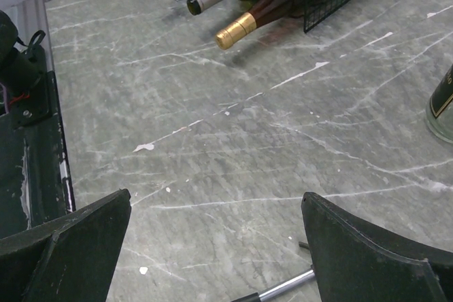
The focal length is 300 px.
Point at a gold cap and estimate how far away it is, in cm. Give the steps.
Location: (243, 25)
Endpoints: (217, 44), (254, 17)
Span in the image = √((254 - 217)² + (44 - 17)²) = 46 px
Actual span ≈ 7.0 cm
Depth = focal length × actual span / span in the image = 300 × 7.0 / 46 = 45.7 cm
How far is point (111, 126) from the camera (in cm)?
47.4
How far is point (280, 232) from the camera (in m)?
0.35
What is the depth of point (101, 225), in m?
0.12
